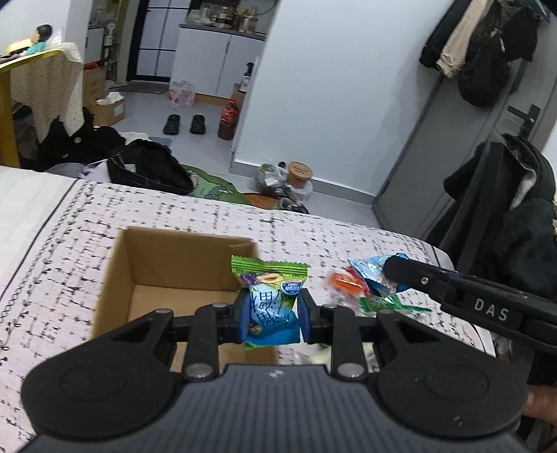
Q1. the depth at the cardboard box at (x=93, y=77)?
[a] 695 mm
[b] 1193 mm
[c] 405 mm
A1. [b] 1193 mm

Q2. Please tell me whether the round container at (x=300, y=173) or the black bag at (x=157, y=170) is farther from the camera.
[a] the round container
[b] the black bag
A2. [a] the round container

Q3. Before I do anything, I need to know how wide the round container at (x=300, y=173) is.
[a] 269 mm
[b] 1298 mm
[c] 122 mm
[d] 591 mm
A3. [c] 122 mm

